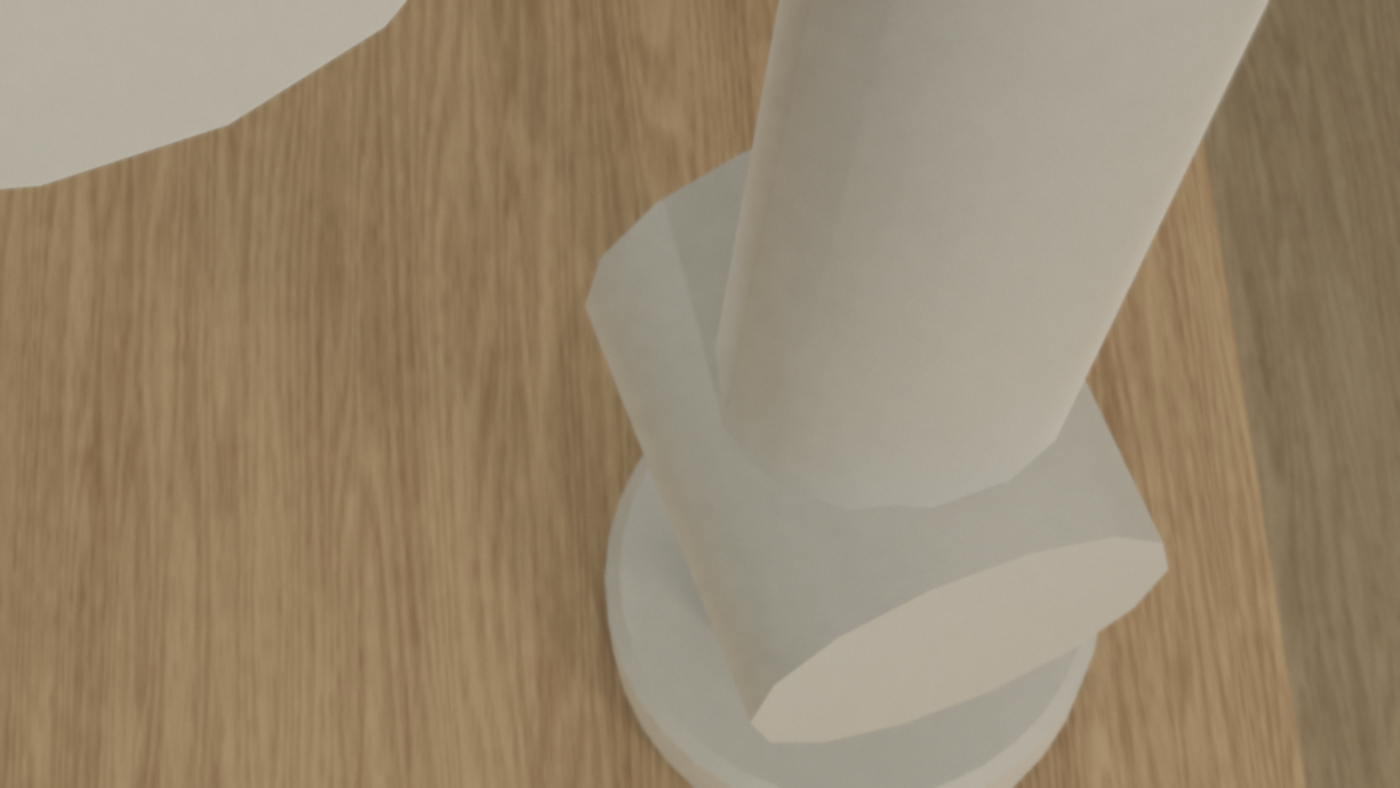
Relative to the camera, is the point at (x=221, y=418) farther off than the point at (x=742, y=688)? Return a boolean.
True
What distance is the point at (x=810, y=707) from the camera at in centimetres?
57.5 cm.
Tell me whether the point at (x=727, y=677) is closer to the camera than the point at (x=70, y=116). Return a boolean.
False
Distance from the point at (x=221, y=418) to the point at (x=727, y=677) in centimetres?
17.1 cm.
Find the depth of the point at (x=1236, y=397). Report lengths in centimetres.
73.5 cm.
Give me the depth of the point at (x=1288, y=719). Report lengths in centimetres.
69.8 cm.
